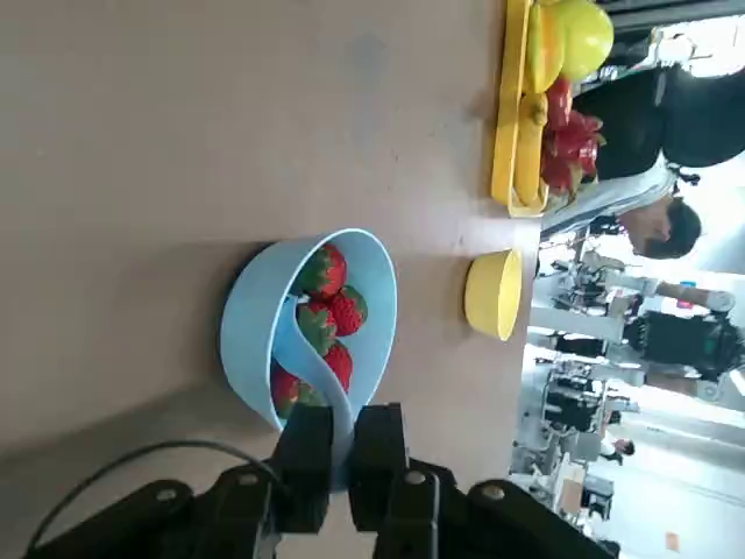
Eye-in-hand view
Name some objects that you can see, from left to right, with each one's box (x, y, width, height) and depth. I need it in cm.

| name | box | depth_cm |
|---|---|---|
| light blue bowl | [220, 229, 177, 228] | 20.2 |
| red strawberry | [270, 362, 30, 57] | 23.9 |
| red strawberry | [293, 243, 54, 56] | 24.8 |
| red strawberry | [297, 300, 39, 56] | 24.0 |
| red strawberry | [324, 341, 29, 51] | 26.7 |
| red strawberry | [329, 285, 39, 50] | 27.1 |
| yellow cup | [464, 250, 58, 90] | 53.0 |
| yellow tray | [491, 0, 56, 217] | 56.2 |
| yellow banana | [515, 93, 33, 113] | 53.5 |
| green apple | [544, 0, 69, 80] | 57.4 |

